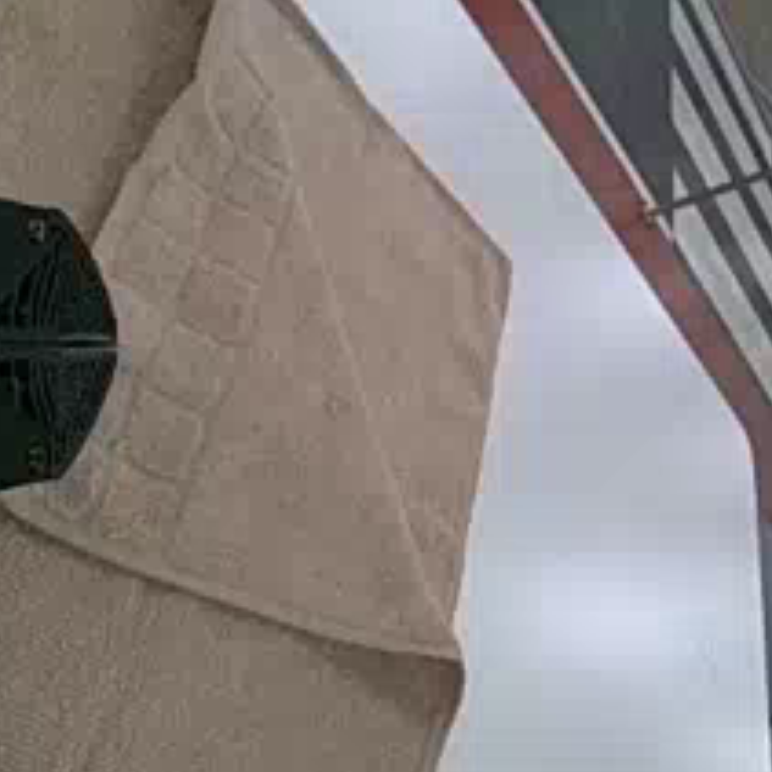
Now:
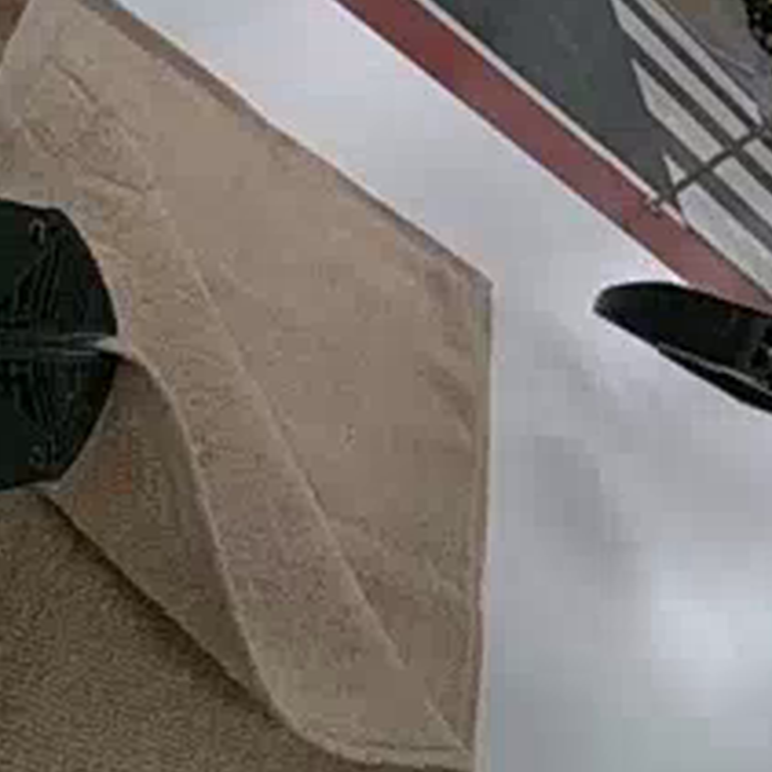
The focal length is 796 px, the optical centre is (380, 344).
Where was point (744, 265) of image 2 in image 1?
[713, 292]
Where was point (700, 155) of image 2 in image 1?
[707, 179]
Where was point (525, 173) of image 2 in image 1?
[565, 194]
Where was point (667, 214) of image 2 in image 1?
[659, 226]
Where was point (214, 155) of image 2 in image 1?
[336, 136]
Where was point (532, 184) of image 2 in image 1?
[568, 205]
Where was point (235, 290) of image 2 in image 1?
[332, 260]
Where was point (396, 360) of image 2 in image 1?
[435, 343]
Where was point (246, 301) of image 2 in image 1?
[338, 271]
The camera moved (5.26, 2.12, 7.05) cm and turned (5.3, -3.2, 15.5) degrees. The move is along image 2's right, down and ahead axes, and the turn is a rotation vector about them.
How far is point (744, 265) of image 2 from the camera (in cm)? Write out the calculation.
Same point in image 1: (713, 292)
Lens distortion: small
Corrected for the turn = (713, 292) rotated by (-5.3, 3.2, -15.5) degrees = (747, 270)
Parallax in y = 270 - 265 = 5 px, too small to triangulate
Depth ≈ 405.0 cm
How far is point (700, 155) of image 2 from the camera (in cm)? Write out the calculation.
Same point in image 1: (707, 179)
Lens distortion: small
Corrected for the turn = (707, 179) rotated by (-5.3, 3.2, -15.5) degrees = (706, 164)
Parallax in y = 164 - 155 = 9 px, too small to triangulate
Depth ≈ 462.3 cm
